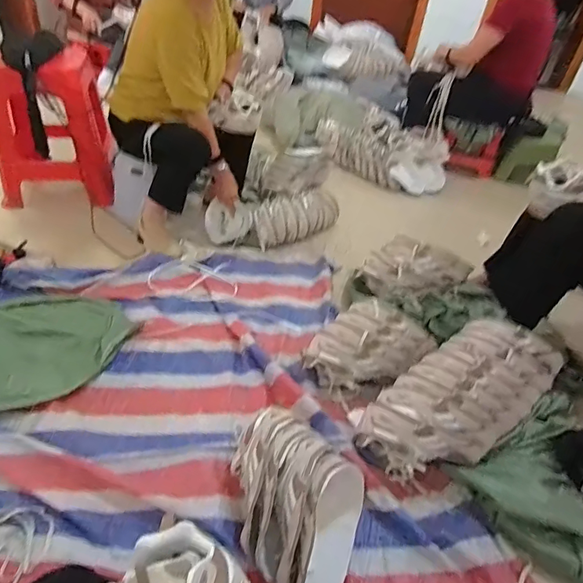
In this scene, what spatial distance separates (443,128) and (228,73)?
1.094 metres

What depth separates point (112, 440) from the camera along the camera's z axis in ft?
2.953

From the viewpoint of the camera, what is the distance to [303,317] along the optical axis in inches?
49.68

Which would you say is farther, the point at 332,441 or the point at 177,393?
the point at 177,393

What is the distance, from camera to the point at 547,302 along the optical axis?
1.113m

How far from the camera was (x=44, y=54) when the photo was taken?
51.03 inches

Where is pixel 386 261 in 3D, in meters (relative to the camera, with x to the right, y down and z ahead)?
(0.285, -0.092, 1.312)

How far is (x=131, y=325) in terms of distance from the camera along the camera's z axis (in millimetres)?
1139

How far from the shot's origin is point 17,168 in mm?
1440

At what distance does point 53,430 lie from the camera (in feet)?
2.914

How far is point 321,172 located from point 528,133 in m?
1.098

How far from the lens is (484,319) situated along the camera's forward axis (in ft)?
3.653

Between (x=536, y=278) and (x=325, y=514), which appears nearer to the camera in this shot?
(x=325, y=514)

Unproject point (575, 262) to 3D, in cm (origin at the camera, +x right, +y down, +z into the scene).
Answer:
(68.3, -7.1, 106.3)

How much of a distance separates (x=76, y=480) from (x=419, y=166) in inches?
70.64

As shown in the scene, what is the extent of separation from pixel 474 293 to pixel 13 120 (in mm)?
1569

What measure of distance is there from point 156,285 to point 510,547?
3.446 feet

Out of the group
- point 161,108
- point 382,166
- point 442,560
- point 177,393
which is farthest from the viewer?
point 382,166

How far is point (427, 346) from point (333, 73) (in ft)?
6.740

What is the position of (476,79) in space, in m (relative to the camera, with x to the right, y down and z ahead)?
(0.829, -0.954, 1.941)

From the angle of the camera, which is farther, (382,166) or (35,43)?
(382,166)

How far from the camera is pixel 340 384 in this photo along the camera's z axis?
1057 millimetres

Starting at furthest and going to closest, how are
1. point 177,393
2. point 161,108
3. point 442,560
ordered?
point 161,108
point 177,393
point 442,560
